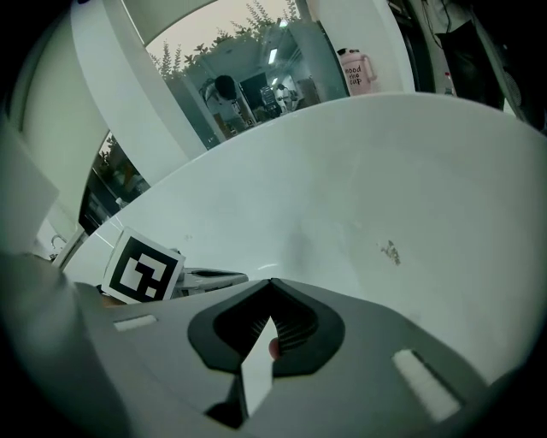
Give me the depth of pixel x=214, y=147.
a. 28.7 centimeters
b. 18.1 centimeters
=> a
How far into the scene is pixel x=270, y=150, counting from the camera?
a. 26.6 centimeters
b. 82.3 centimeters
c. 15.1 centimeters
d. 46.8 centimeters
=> a
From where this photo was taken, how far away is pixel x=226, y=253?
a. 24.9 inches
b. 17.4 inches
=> b
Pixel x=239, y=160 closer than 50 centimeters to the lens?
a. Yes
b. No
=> a
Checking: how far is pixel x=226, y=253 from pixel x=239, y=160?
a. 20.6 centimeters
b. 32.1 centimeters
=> b
